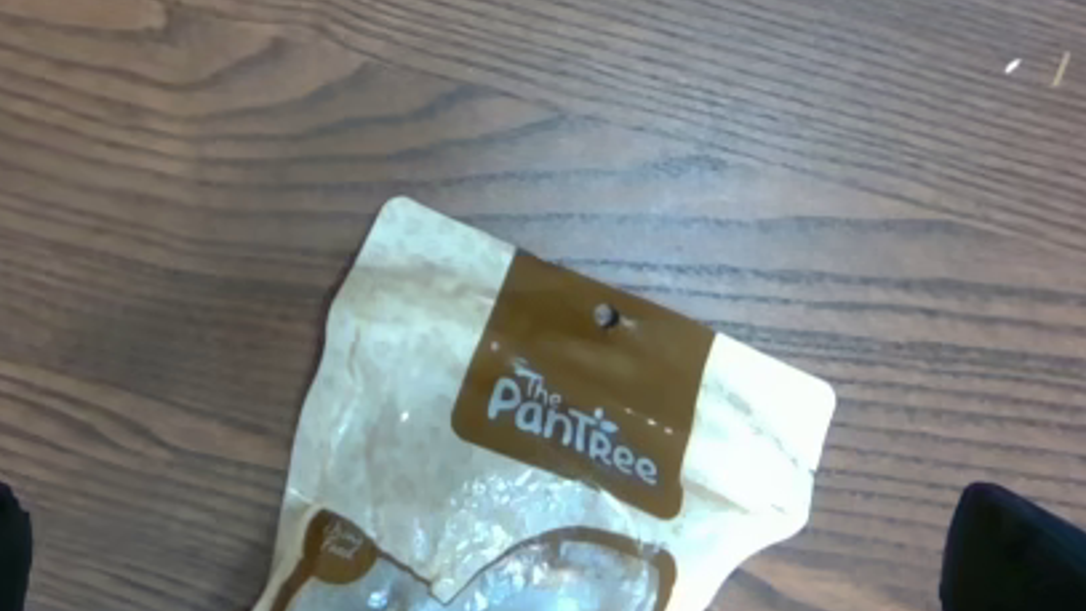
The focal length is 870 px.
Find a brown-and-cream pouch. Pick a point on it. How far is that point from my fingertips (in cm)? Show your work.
Where the fingertips would meet: pixel (466, 533), depth: about 9.5 cm
Brown-and-cream pouch: pixel (559, 449), depth: about 24.7 cm
Ahead = object depth - fingertip depth = 24.7 - 9.5 = 15.2 cm
Right of the fingertips: about 2.5 cm
Down from the fingertips: about 3.0 cm
Total distance = sqrt(ahead^2 + right^2 + down^2) = sqrt(15.2^2 + 2.5^2 + 3.0^2) = 15.7 cm
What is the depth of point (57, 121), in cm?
28.0
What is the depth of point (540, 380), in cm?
25.5
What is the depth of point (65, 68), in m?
0.281
